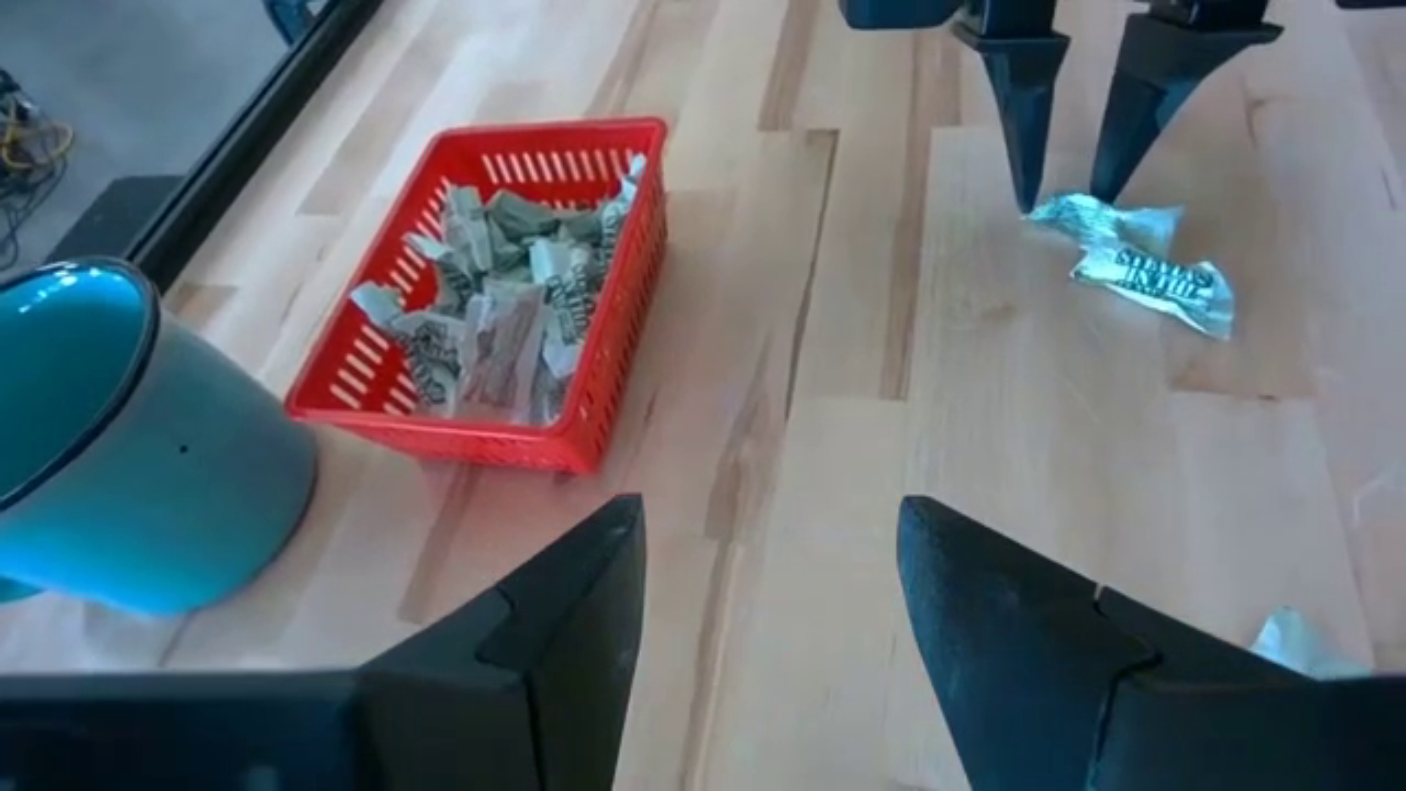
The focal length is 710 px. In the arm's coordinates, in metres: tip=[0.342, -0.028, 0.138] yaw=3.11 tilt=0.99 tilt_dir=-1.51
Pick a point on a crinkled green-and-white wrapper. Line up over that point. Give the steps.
Crinkled green-and-white wrapper: pixel (1125, 238)
Where the gripper would land: (808, 723)
Offset right in the picture ≈ 0.136 m
Offset up in the picture ≈ 0.162 m
Picture right, in the arm's axes = (cos(yaw), sin(yaw)) = (cos(3.11), sin(3.11)) = (-1.000, 0.032)
Picture up, in the arm's axes = (-sin(yaw), cos(yaw)) = (-0.032, -1.000)
Move = offset right × picture right + offset up × picture up = 0.136 × (-1.000, 0.032) + 0.162 × (-0.032, -1.000) = (-0.141, -0.158) m
New position = tip + move = (0.342, -0.028) + (-0.141, -0.158) = (0.201, -0.186) m
Length of the move = √((-0.141)² + (-0.158)²) = 0.212 m
Lined up before the move (within 0.02 m)? 0.212 ≥ 0.02, so no
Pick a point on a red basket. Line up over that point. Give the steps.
Red basket: pixel (559, 163)
Where the gripper would land: (808, 723)
Offset right in the picture ≈ -0.090 m
Offset up in the picture ≈ 0.224 m
Picture right, in the arm's axes = (cos(yaw), sin(yaw)) = (cos(3.11), sin(3.11)) = (-1.000, 0.032)
Picture up, in the arm's axes = (-sin(yaw), cos(yaw)) = (-0.032, -1.000)
Move = offset right × picture right + offset up × picture up = -0.090 × (-1.000, 0.032) + 0.224 × (-0.032, -1.000) = (0.083, -0.227) m
New position = tip + move = (0.342, -0.028) + (0.083, -0.227) = (0.425, -0.255) m
Length of the move = √(0.083² + (-0.227)²) = 0.242 m
Lined up before the move (within 0.02 m)? 0.242 ≥ 0.02, so no
